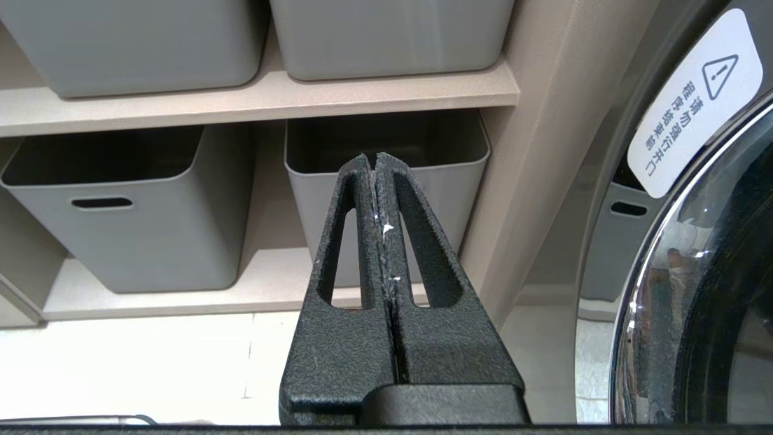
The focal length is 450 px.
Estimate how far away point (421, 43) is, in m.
0.437
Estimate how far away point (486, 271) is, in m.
0.613
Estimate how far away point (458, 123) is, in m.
0.656
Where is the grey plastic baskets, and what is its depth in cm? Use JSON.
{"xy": [131, 211], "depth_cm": 59.7}
